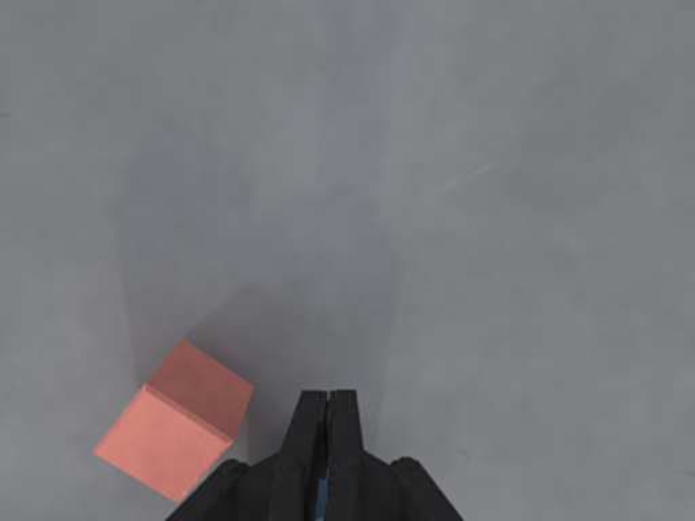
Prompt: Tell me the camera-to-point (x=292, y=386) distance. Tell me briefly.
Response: The z-distance from the camera to point (x=292, y=386) is 7.4 in.

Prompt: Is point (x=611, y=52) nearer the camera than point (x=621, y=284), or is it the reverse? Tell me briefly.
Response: Out of point (x=611, y=52) and point (x=621, y=284), closest to the camera is point (x=611, y=52).

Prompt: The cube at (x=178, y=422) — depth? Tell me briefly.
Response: Relative to the camera, the cube at (x=178, y=422) sits at a depth of 5.9 in.

